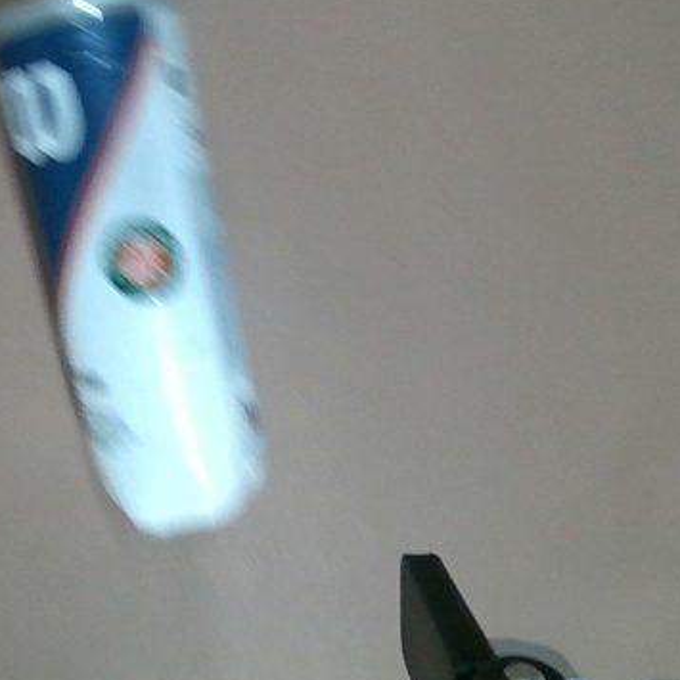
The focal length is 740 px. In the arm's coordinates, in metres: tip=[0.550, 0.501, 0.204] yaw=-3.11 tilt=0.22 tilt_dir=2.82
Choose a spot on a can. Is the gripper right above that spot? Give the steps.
Can: at (129, 334)
Going straight down, the gripper lands at: (130, 382)
Gap right in the picture ≈ 0.001 m
Gap up in the picture ≈ 0.020 m
Picture right, in the arm's axes = (cos(yaw), sin(yaw)) = (cos(-3.11), sin(-3.11)) = (-1.000, -0.032)
Picture up, in the arm's axes = (-sin(yaw), cos(yaw)) = (0.032, -1.000)
Move = gap right × picture right + gap up × picture up = 0.001 × (-1.000, -0.032) + 0.020 × (0.032, -1.000) = (0.000, -0.020) m
Target = tip + move = (0.550, 0.501) + (0.000, -0.020) = (0.550, 0.481) m
Distance to move = √(0.000² + (-0.020)²) = 0.02000 m
Lined up (within 0.02 m)? 0.02000 ≥ 0.02, so no
